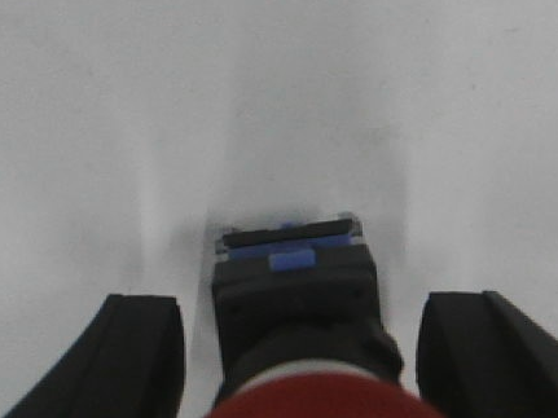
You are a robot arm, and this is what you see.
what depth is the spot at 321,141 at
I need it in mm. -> approx. 143 millimeters
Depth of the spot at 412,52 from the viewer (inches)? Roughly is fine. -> approx. 5 inches
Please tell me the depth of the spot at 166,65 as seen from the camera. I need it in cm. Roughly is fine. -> approx. 14 centimeters
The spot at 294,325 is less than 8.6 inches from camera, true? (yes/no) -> yes
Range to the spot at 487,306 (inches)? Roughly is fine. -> approx. 4 inches
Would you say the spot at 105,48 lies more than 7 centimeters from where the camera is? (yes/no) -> yes
